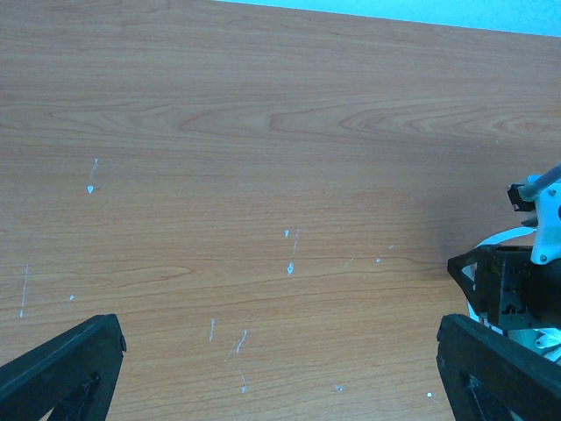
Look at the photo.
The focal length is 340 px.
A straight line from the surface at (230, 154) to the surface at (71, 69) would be 20.8 cm long.
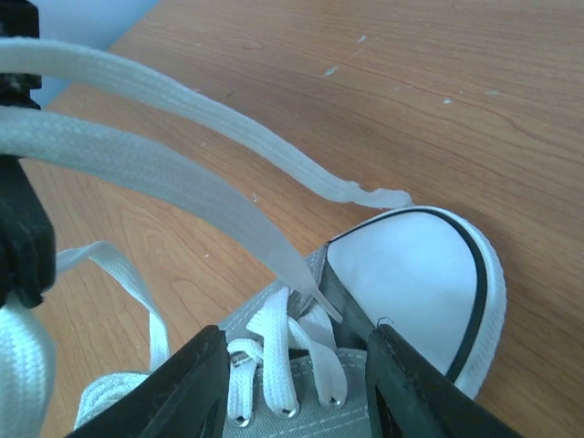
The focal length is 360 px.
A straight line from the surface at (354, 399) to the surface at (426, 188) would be 12.0 cm long.
